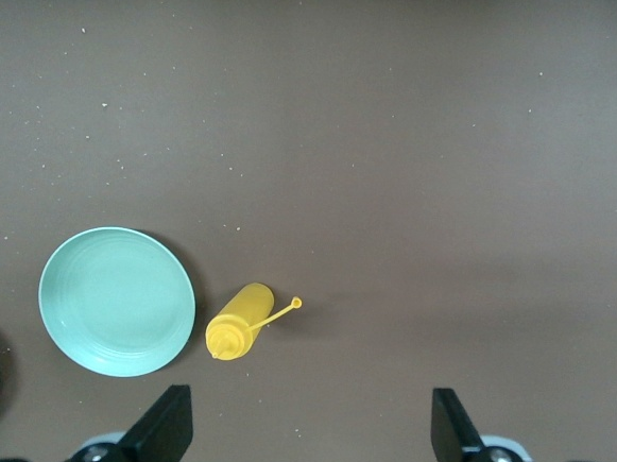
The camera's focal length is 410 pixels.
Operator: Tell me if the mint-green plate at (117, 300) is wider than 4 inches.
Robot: Yep.
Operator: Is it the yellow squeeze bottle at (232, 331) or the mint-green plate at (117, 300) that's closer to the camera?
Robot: The yellow squeeze bottle.
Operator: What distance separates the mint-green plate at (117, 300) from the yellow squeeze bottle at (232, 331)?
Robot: 23.7 centimetres.
